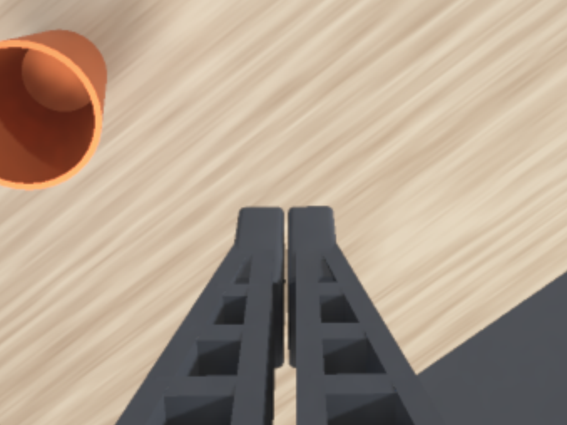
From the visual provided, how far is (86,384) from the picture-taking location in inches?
20.18

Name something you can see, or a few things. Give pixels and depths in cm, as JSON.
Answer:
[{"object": "cup", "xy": [27, 107], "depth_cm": 41.5}]

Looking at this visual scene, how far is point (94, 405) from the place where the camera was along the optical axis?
520 millimetres

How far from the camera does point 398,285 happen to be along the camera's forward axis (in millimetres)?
502

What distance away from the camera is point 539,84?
0.452 m

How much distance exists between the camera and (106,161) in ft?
1.476

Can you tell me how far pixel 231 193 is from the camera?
465 mm

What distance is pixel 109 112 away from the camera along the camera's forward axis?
0.438 meters

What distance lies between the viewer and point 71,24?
1.361ft
